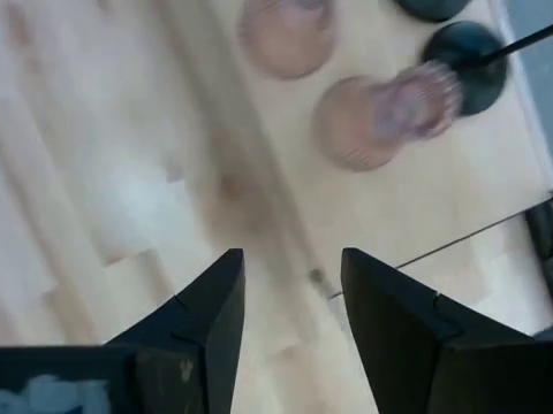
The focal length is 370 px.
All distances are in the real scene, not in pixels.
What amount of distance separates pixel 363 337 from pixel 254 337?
0.255 meters

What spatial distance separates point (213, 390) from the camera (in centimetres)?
6.7

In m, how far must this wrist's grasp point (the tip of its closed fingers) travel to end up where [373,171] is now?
0.191

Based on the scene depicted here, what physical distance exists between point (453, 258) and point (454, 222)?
0.061 meters

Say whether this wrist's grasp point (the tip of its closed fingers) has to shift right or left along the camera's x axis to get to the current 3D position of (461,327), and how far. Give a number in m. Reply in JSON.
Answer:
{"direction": "right", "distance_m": 0.024}

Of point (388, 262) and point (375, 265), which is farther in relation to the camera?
point (388, 262)

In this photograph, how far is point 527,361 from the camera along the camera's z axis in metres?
0.043

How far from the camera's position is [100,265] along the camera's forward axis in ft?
1.006

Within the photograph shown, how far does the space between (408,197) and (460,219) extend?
0.046m

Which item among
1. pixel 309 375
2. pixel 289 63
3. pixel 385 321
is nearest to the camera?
pixel 385 321

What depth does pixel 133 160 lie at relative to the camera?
30.4cm

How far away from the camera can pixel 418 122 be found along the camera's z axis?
7.91 inches

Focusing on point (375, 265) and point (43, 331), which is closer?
point (375, 265)

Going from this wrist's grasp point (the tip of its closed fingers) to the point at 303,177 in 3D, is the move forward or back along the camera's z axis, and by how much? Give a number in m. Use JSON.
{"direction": "forward", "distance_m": 0.168}

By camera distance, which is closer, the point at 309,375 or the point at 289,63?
the point at 289,63

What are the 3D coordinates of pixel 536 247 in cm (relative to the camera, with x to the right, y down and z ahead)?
(23.6, 3.7, 34.7)

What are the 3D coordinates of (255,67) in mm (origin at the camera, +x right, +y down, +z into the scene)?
(-15, -99, 267)

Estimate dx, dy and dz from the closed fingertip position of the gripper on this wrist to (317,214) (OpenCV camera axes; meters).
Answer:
(0.023, -0.013, 0.171)

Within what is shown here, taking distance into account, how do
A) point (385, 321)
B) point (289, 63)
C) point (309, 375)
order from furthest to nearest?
1. point (309, 375)
2. point (289, 63)
3. point (385, 321)

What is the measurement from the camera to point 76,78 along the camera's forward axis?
29.4 cm

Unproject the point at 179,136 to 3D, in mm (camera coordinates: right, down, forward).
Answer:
(-80, -58, 307)

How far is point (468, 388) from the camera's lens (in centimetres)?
5.3

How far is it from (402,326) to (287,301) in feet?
0.869

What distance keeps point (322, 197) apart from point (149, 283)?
0.527 feet

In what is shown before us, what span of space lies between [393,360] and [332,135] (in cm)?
21.9

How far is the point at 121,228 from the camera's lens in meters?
0.307

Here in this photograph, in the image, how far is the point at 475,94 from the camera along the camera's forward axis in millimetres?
275
